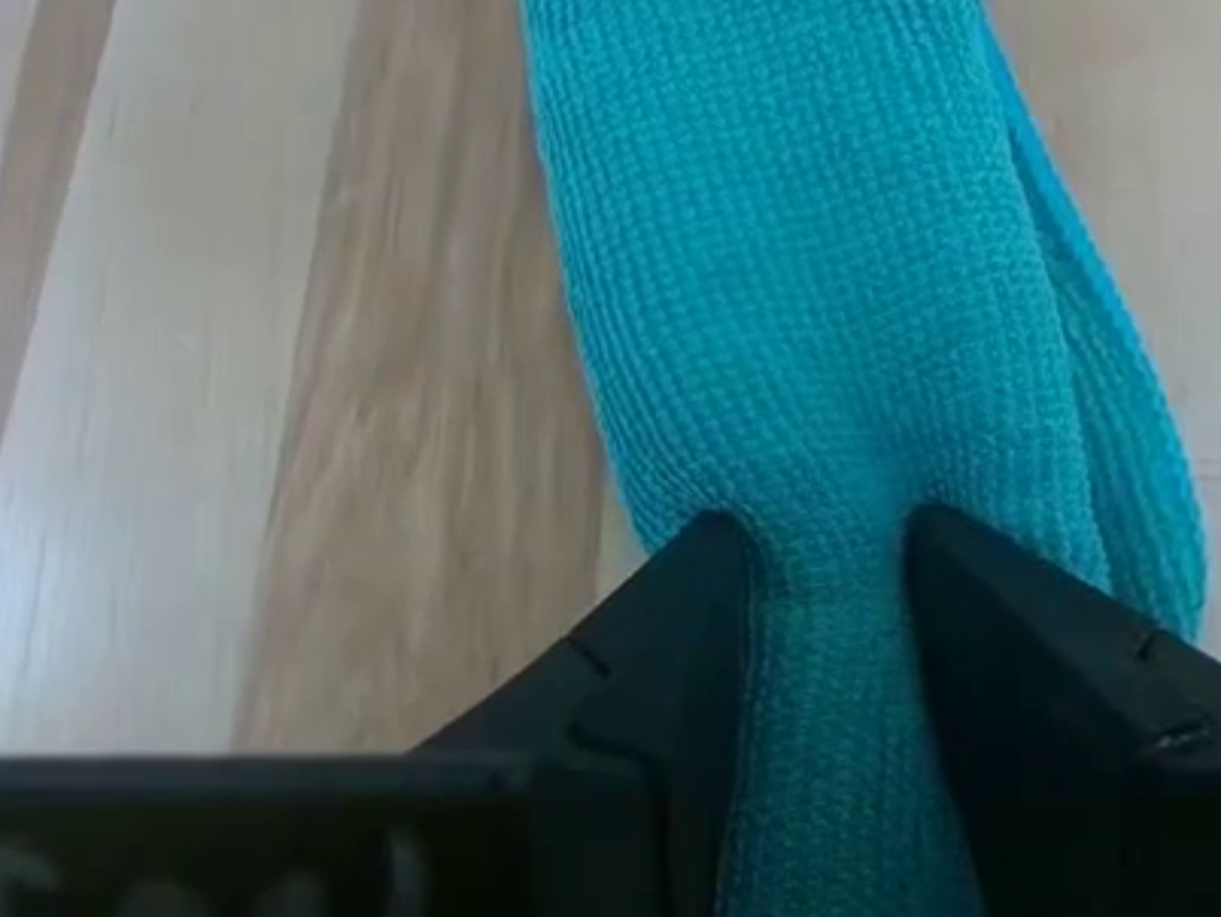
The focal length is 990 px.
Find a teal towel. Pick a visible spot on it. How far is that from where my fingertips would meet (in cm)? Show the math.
Where the fingertips would meet: at (828, 543), depth ~ 10.9 cm
Teal towel: at (861, 350), depth ~ 11.4 cm
Ahead = object depth - fingertip depth = 11.4 - 10.9 = 0.5 cm
Right of the fingertips ~ 0.4 cm
Down from the fingertips ~ -2.1 cm
Total distance = sqrt(ahead**2 + right**2 + down**2) = sqrt(0.5**2 + 0.4**2 + (-2.1)**2) = 2.2 cm
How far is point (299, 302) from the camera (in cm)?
13.6
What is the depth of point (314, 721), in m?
0.119
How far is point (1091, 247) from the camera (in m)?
0.119
